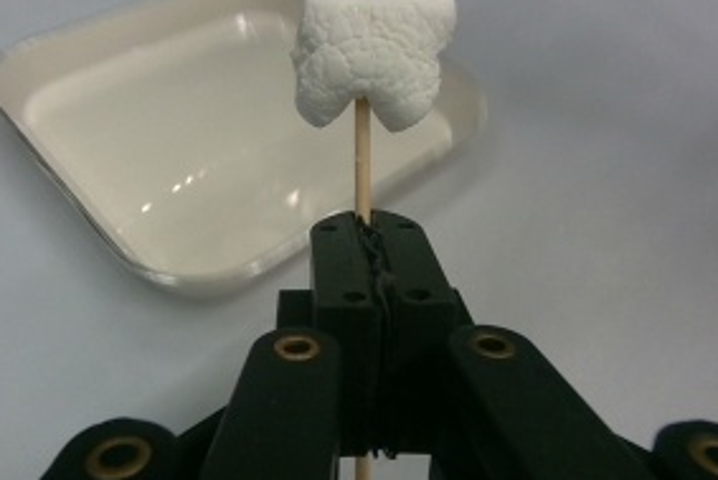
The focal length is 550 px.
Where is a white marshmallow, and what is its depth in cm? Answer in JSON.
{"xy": [374, 36], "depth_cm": 10.8}
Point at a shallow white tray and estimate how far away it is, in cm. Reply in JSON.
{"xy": [143, 95], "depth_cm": 23.2}
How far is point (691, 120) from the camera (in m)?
0.241
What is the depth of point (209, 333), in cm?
16.1
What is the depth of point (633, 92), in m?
0.252
